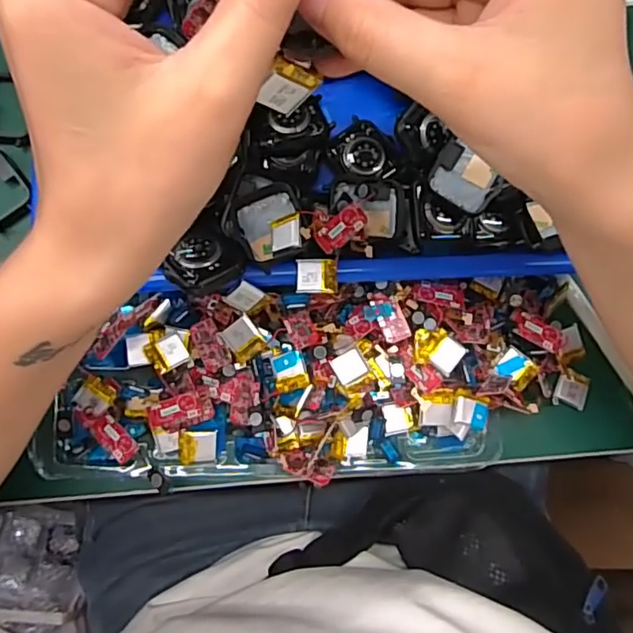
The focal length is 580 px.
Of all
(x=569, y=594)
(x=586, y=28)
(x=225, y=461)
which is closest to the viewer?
(x=586, y=28)

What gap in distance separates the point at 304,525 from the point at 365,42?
41.7cm

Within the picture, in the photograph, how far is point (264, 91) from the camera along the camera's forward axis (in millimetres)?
197

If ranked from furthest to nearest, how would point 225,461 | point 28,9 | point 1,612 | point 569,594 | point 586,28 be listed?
point 1,612 > point 569,594 > point 225,461 > point 586,28 > point 28,9

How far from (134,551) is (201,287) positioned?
12.61 inches

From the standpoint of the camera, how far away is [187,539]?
1.638 ft

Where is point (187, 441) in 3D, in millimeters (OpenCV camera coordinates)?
(-72, 70, 323)

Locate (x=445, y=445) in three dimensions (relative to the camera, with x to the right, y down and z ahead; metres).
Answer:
(0.077, 0.076, 0.342)

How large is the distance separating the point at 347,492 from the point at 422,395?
248 mm

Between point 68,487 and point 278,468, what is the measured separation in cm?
11.8

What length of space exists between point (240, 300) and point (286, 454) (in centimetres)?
9.2

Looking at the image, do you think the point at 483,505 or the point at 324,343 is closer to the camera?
the point at 324,343

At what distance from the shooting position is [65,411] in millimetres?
321

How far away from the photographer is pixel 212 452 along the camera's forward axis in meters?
0.33

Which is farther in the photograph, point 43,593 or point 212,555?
point 43,593

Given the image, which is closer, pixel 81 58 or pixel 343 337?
pixel 81 58

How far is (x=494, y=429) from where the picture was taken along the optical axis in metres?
0.34

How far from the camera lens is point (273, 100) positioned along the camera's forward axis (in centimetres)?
20.0

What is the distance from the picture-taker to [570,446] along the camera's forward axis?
1.144 feet

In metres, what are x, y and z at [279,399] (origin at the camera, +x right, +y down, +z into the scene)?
(-0.021, 0.047, 0.326)

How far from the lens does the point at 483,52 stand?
160mm

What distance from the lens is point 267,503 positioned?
523 millimetres
